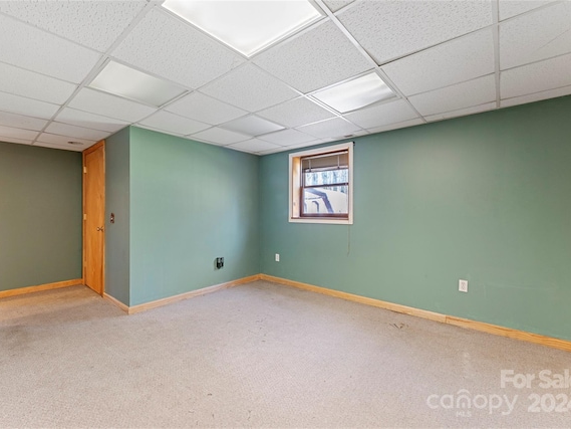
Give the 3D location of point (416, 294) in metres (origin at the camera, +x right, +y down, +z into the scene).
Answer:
(1.55, 0.95, 3.36)

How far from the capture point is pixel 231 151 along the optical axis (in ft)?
15.0

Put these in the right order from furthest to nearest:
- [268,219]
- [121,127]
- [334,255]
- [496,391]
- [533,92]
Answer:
[268,219]
[334,255]
[121,127]
[533,92]
[496,391]

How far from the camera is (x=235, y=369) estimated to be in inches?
86.0

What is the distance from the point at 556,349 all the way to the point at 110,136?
538 centimetres

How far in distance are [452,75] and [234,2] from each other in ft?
5.46

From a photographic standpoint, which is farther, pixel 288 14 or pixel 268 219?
pixel 268 219

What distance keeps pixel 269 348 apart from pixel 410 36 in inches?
100

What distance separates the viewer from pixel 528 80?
2217 mm

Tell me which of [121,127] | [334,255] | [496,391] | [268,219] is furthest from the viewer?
[268,219]

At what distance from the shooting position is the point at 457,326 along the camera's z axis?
10.0 ft

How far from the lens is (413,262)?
134 inches

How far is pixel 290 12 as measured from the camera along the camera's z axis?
1.50 metres

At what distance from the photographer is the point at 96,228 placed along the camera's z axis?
419 cm

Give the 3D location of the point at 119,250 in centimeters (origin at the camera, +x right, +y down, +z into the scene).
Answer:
(-212, 46, 359)

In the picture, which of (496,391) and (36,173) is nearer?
(496,391)

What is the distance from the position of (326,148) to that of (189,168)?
6.56 ft

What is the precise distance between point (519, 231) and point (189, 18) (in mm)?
3281

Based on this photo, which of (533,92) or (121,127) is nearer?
(533,92)

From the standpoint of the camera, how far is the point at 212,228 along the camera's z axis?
4309mm

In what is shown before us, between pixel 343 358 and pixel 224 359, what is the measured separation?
0.99m

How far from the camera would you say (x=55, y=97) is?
246 centimetres

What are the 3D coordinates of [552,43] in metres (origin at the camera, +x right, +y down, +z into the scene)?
(1.61, -1.03, 1.73)
